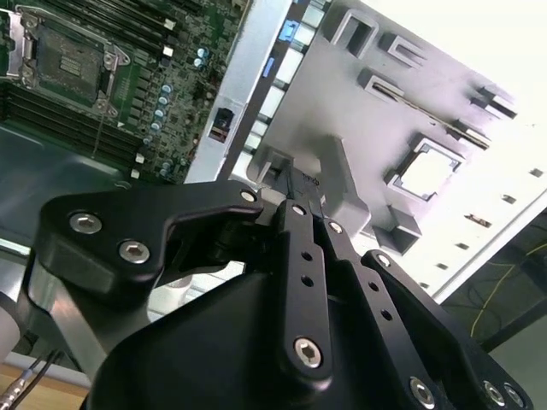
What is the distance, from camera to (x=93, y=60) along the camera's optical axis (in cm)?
31.4

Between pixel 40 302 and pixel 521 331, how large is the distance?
2196 mm

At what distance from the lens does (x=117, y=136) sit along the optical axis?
1.166ft

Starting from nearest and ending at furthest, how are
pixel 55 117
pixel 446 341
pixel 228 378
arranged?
pixel 228 378, pixel 446 341, pixel 55 117

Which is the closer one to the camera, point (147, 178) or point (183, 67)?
point (183, 67)

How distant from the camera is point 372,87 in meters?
0.312

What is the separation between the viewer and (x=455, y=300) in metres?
1.626

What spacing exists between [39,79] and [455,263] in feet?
1.743

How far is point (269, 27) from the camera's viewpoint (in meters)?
0.162

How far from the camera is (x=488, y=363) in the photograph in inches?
3.49

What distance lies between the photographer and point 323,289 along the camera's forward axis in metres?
0.086

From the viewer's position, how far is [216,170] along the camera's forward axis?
0.671ft

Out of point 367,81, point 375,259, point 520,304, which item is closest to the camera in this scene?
point 375,259

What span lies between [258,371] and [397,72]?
1.073 feet

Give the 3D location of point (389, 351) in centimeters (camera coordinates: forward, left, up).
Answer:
(7.2, -2.5, -3.2)

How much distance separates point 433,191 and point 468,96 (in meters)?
0.103

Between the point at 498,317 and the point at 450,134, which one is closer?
the point at 450,134

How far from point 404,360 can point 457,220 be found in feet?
1.320

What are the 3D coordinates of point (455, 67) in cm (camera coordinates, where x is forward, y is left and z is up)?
(32.0, -17.4, 12.9)

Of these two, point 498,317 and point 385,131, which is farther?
point 498,317

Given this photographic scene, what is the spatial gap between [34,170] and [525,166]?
0.517 m

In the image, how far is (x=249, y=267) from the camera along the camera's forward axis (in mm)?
113

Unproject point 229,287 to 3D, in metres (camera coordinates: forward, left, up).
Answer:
(0.083, 0.010, -0.021)
